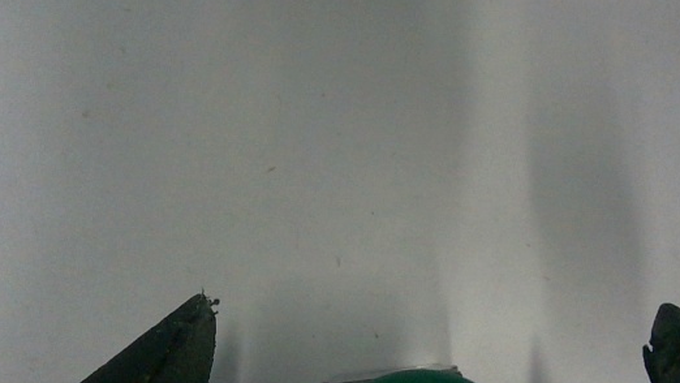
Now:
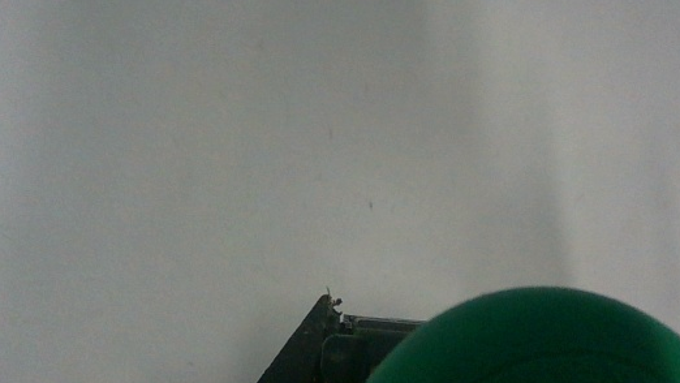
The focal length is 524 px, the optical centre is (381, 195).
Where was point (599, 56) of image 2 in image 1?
[610, 161]
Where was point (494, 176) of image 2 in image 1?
[502, 292]
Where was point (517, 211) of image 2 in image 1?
[524, 328]
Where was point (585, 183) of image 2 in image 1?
[591, 297]
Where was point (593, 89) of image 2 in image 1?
[602, 197]
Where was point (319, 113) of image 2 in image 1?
[333, 229]
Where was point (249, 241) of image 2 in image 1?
[266, 362]
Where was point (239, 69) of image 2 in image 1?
[255, 183]
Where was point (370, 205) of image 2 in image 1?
[382, 323]
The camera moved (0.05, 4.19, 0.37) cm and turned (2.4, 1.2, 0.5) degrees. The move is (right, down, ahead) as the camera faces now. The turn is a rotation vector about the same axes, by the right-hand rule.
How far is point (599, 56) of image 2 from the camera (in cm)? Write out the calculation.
Same point in image 1: (610, 161)
Lens distortion: small
Without the rotation = (610, 161) rotated by (-2.4, -1.2, -0.5) degrees = (596, 181)
Shift in y = 181 − 56 = 125 px
Pixels from centre = 181 − 195 = -14 px
Depth = (focal length × move down − pixels from centre × move ahead) ÷ shift = (524 × 4.19 − (-14) × 0.37) ÷ 125 = (2195.56 − (-5.18)) ÷ 125 = 2200.74 ÷ 125 = 17.6 cm
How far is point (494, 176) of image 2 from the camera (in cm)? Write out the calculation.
Same point in image 1: (502, 292)
Lens distortion: small
Without the rotation = (502, 292) rotated by (-2.4, -1.2, -0.5) degrees = (492, 313)
Shift in y = 313 − 176 = 137 px
Pixels from centre = 313 − 195 = 118 px
Depth = (focal length × move down − pixels from centre × move ahead) ÷ shift = (524 × 4.19 − 118 × 0.37) ÷ 137 = (2195.56 − 43.66) ÷ 137 = 2151.9 ÷ 137 = 15.7 cm
